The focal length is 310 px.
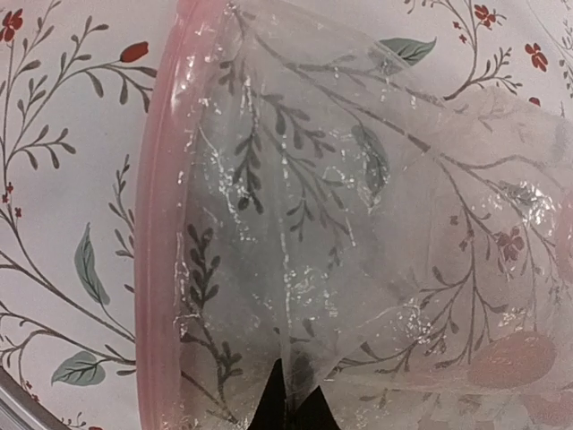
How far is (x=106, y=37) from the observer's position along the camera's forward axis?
8.8cm

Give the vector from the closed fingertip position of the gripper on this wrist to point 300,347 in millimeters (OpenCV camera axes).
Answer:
(3, -7, 3)

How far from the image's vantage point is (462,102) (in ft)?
0.326

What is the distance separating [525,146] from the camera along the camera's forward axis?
10.3 centimetres

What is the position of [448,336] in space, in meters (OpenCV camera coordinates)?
(0.063, 0.048, 0.101)

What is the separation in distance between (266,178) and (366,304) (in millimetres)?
53

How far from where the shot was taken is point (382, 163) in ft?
0.319

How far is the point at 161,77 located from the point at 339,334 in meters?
0.106

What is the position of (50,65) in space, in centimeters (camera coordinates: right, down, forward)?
(-9.4, -5.9, 8.6)

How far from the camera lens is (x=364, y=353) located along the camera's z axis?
0.099 m

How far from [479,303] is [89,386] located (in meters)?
0.161

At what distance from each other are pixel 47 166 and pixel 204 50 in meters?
0.071

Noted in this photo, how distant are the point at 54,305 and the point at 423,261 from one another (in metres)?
0.139

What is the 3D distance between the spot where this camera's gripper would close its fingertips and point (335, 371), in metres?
0.017

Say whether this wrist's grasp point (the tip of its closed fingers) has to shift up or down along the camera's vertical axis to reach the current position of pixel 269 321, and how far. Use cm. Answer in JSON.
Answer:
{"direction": "up", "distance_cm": 1.7}

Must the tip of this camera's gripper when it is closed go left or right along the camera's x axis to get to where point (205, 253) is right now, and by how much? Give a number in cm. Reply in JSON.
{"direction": "left", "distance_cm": 2.7}

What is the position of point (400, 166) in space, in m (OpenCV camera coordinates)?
(0.038, -0.016, 0.098)

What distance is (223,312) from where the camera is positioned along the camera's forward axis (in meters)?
0.094

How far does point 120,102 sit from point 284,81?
2.23 inches

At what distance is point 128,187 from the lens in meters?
0.091

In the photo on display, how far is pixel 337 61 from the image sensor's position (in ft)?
0.311

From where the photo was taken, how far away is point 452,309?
4.00 inches
